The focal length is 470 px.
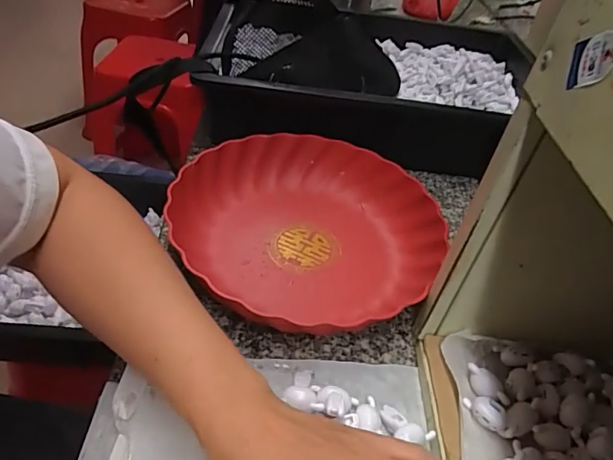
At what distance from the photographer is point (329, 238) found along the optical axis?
0.46 metres

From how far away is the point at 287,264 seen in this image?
0.43 m

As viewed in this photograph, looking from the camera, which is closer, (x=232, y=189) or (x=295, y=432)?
(x=295, y=432)

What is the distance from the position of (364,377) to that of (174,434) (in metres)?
0.14

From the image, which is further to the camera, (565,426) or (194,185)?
(194,185)

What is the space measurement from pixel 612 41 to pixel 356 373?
10.31 inches

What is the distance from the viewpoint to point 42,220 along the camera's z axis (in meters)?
0.28

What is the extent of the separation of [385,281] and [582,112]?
0.25 metres

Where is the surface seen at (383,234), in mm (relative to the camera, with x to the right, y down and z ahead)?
(78, 5, 475)

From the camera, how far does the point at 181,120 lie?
4.312 feet

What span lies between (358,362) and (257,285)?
0.354 ft

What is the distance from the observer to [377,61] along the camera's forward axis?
66.4 centimetres

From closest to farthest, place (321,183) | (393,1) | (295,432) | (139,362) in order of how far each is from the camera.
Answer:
(295,432)
(139,362)
(321,183)
(393,1)

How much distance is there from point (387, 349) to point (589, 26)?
260 millimetres

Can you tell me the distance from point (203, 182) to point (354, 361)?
0.733ft

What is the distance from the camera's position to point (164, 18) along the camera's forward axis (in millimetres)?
1647

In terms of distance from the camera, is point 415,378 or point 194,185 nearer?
point 415,378

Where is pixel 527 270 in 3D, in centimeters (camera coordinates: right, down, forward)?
(14.3, 2.6, 30.4)

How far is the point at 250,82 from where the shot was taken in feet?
1.61

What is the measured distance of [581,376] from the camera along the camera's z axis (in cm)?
34.2

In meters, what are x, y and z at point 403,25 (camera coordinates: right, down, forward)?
(0.153, -0.320, 0.736)

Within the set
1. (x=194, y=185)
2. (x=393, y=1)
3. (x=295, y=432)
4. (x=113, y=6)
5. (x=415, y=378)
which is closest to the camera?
(x=295, y=432)

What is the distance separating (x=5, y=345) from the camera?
0.56 metres
